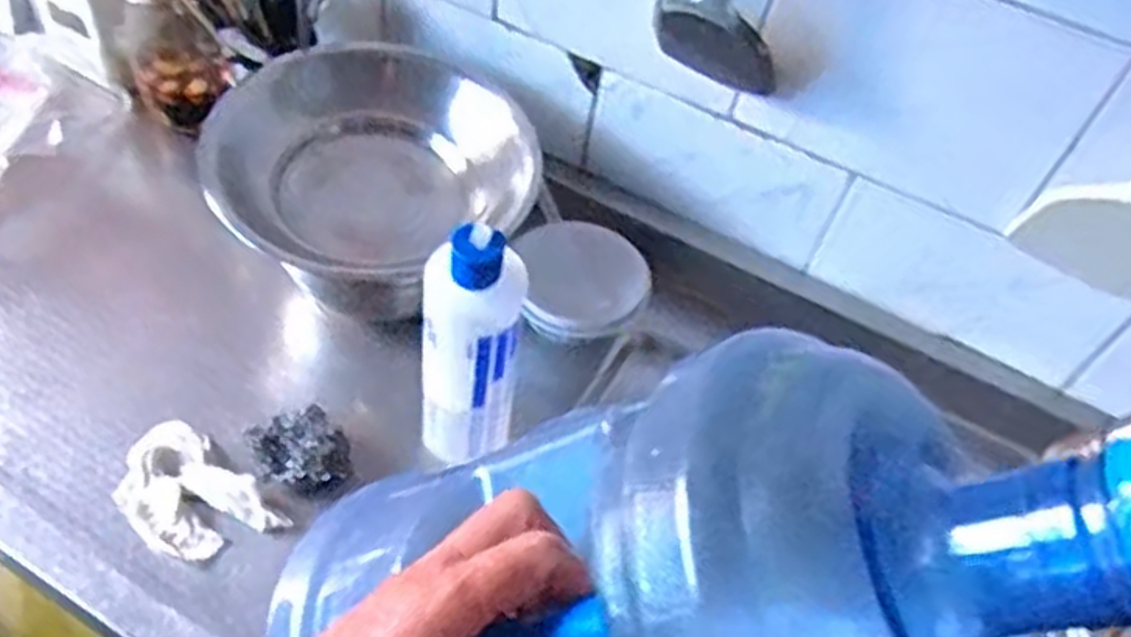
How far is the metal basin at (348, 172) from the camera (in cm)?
76.6
